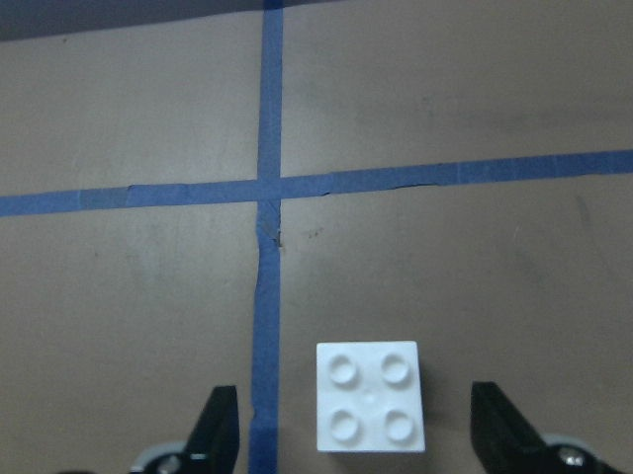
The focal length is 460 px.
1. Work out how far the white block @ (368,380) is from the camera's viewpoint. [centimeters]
approximately 14.0 cm
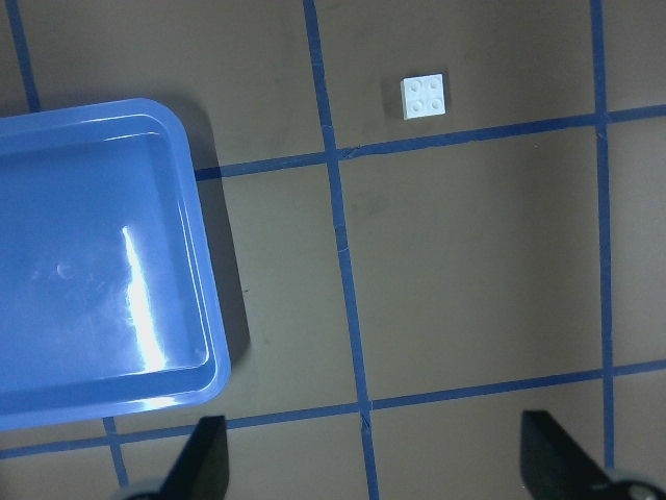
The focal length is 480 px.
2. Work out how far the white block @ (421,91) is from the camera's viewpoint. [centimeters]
approximately 39.3 cm
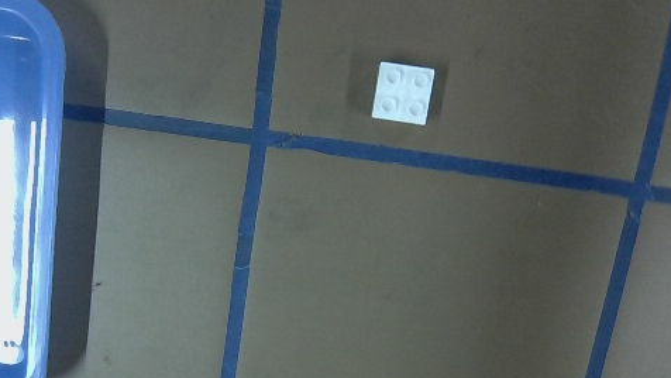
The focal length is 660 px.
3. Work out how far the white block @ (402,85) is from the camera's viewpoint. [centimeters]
approximately 37.8 cm
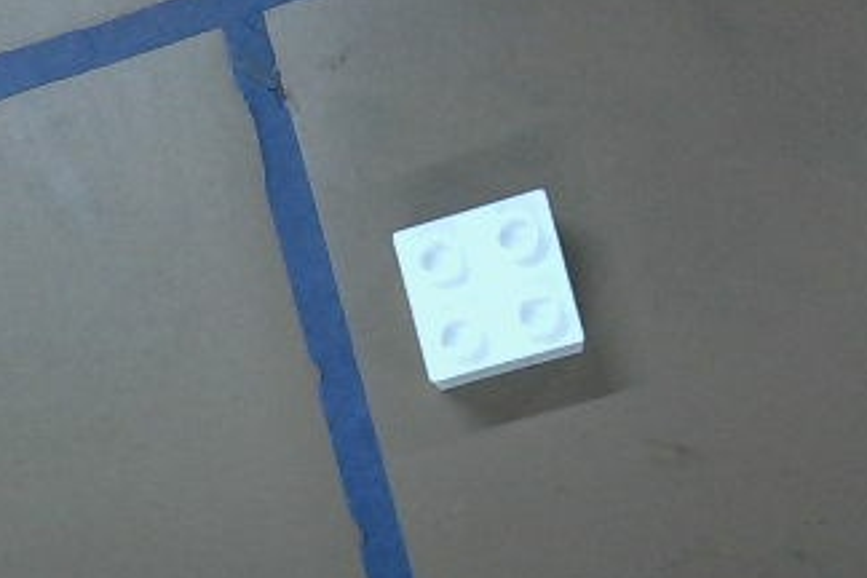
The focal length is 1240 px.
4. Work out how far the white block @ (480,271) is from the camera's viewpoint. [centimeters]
approximately 24.6 cm
